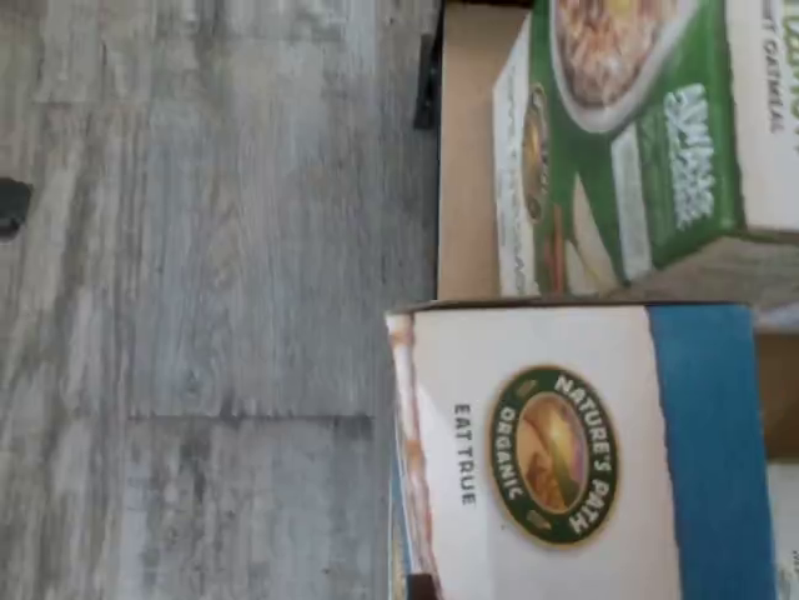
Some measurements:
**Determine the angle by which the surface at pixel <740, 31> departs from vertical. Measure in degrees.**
86°

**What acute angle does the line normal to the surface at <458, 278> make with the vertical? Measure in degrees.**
9°

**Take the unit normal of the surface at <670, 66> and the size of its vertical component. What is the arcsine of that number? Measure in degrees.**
7°

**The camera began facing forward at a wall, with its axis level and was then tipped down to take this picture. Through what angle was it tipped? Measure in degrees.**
78°

